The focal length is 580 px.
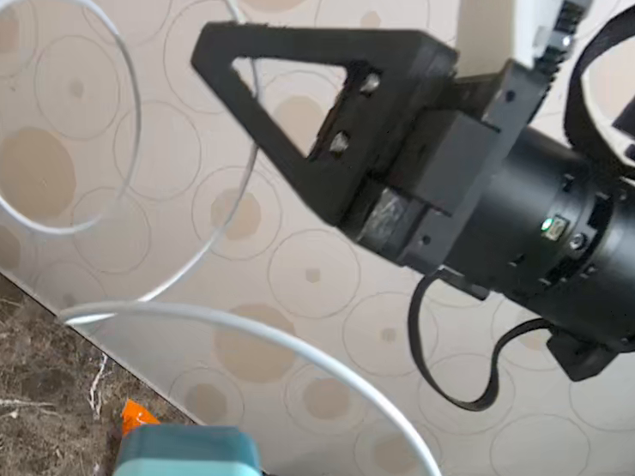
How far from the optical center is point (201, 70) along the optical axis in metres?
0.217

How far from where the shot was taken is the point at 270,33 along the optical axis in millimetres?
216

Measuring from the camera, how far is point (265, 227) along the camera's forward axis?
0.672m

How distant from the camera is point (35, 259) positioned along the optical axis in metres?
0.687

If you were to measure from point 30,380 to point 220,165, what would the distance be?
0.990 ft

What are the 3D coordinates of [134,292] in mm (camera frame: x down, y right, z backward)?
(65, -234, -698)

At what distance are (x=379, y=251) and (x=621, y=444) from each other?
2.151 feet

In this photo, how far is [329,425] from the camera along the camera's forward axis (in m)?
0.742

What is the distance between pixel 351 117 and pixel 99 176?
20.12 inches

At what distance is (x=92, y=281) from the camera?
0.693 m

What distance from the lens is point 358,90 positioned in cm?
22.5

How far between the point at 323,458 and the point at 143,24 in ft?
1.770

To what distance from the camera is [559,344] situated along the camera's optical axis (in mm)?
270

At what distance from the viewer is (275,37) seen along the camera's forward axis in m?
0.217

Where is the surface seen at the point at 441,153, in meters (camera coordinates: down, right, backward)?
(-0.023, 0.035, -0.196)

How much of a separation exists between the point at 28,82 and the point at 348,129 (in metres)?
0.546

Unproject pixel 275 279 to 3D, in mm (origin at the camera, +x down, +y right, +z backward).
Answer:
(48, -56, -688)

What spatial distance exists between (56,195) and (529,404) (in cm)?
60.4

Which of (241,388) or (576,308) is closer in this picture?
(576,308)
